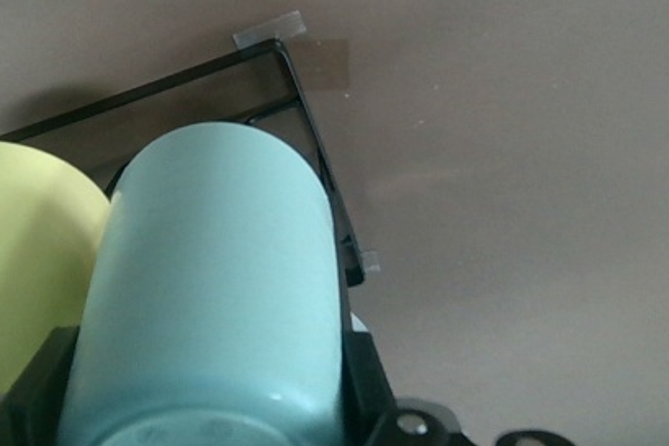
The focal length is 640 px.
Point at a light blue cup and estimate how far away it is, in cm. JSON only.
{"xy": [200, 414], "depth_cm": 11.8}
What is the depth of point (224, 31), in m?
0.27
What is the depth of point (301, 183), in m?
0.18
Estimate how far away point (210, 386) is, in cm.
11.9
